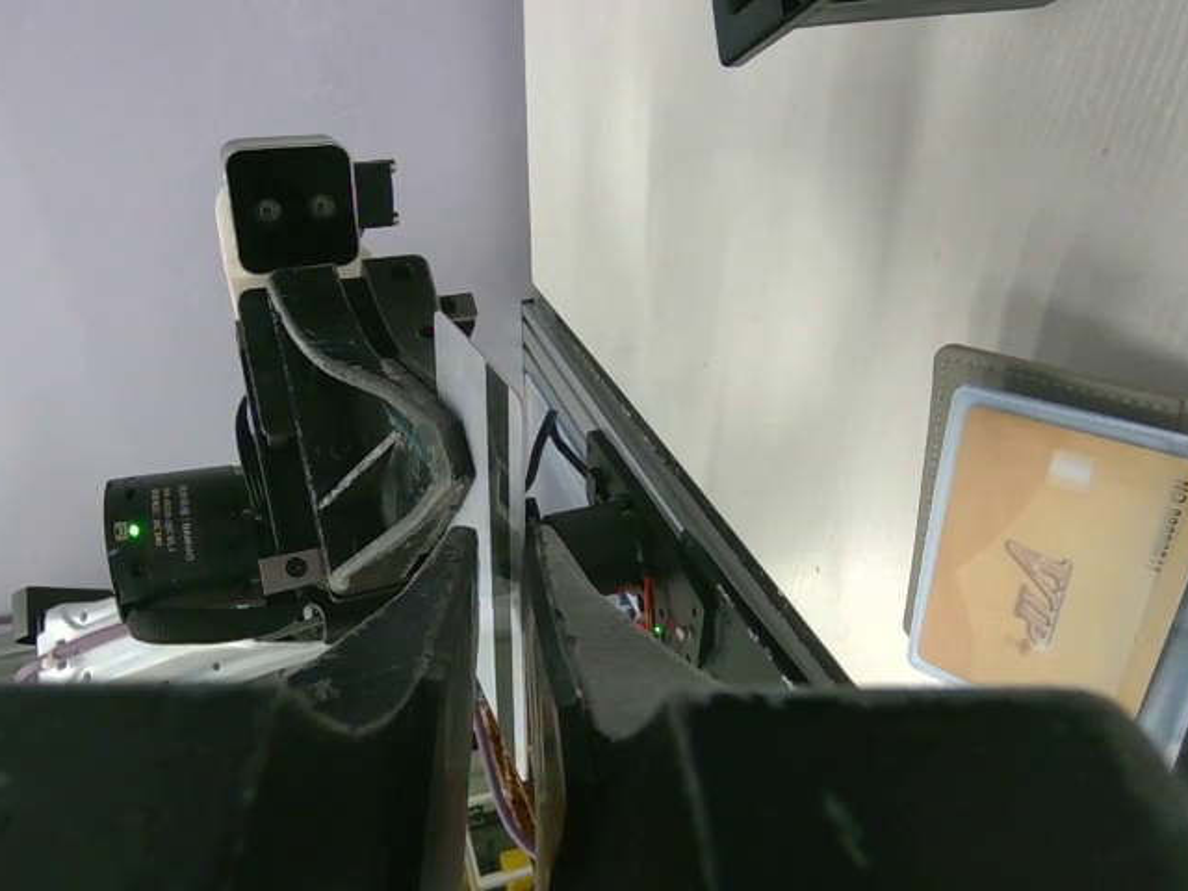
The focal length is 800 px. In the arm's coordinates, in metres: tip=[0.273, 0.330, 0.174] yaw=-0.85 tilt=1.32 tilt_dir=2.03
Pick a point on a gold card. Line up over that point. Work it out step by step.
Gold card: at (1081, 511)
Where the gripper would land: (1135, 422)
Offset right in the image ≈ 0.001 m
Offset up in the image ≈ -0.025 m
Image right, in the arm's axes = (cos(yaw), sin(yaw)) = (cos(-0.85), sin(-0.85)) = (0.660, -0.751)
Image up, in the arm's axes = (-sin(yaw), cos(yaw)) = (0.751, 0.660)
Move = offset right * image right + offset up * image up = 0.001 * (0.660, -0.751) + (-0.025) * (0.751, 0.660) = (-0.018, -0.017) m
Target = tip + move = (0.273, 0.330) + (-0.018, -0.017) = (0.255, 0.313) m
Distance to move = sqrt((-0.018)^2 + (-0.017)^2) = 0.025 m
Lined up to begin with (within 0.02 m)? 0.025 >= 0.02, so no
